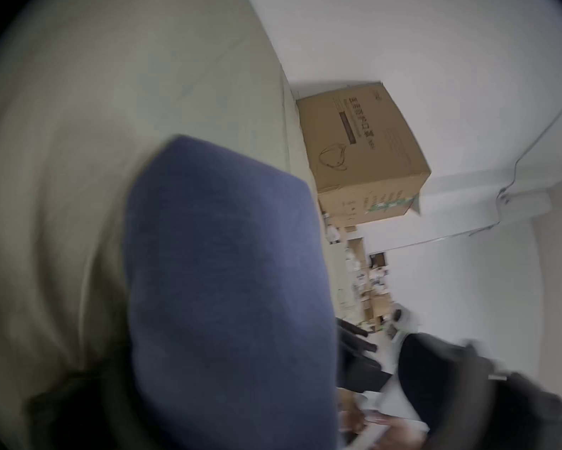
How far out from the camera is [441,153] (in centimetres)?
143.4

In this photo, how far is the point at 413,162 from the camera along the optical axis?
680 millimetres

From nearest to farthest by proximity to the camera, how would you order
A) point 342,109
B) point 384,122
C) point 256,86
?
1. point 256,86
2. point 384,122
3. point 342,109

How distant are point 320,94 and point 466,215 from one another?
11.245 feet

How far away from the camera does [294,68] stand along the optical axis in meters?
0.785

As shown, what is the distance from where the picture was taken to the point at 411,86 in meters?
0.830

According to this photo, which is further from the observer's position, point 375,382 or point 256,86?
point 256,86

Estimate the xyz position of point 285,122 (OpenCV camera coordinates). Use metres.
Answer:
(0.008, -0.236, 0.431)

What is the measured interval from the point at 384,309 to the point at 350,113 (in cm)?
235.9

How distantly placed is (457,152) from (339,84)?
149.8 centimetres

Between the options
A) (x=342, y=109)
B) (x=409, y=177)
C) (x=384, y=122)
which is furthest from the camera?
(x=342, y=109)

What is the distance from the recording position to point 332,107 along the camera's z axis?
883 millimetres

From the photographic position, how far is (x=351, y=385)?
0.131m

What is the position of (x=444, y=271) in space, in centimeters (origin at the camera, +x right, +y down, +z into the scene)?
(271.0, 71.9, 255.8)

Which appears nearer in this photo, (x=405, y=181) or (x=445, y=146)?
(x=405, y=181)

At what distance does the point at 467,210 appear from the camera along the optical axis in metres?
2.517

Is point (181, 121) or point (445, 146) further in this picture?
point (445, 146)

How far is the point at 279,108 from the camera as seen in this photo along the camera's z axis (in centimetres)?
40.9

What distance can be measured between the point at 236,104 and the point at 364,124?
822 millimetres

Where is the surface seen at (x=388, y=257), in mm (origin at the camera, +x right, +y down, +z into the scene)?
(1705, 498, 2871)

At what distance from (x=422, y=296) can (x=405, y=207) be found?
2567 millimetres

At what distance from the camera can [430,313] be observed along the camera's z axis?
246.7cm

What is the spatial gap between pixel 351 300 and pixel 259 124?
31.21 inches
